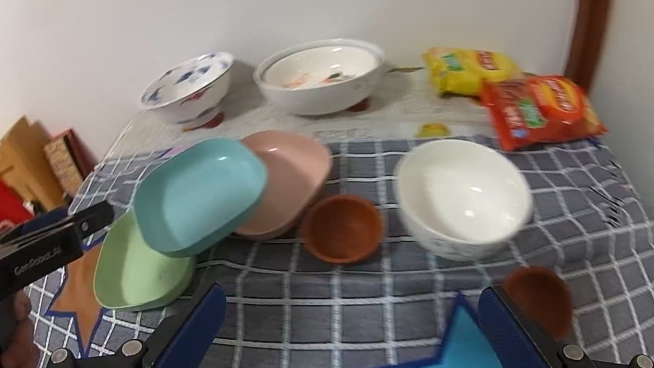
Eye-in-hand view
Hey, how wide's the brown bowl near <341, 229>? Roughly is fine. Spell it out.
Seven centimetres.

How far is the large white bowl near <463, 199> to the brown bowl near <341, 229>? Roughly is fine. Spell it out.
Twelve centimetres.

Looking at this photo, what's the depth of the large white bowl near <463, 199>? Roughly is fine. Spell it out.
Twenty-nine centimetres.

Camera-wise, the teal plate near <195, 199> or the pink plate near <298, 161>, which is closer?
The teal plate.

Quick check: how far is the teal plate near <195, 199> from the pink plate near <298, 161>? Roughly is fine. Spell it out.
Thirteen centimetres.

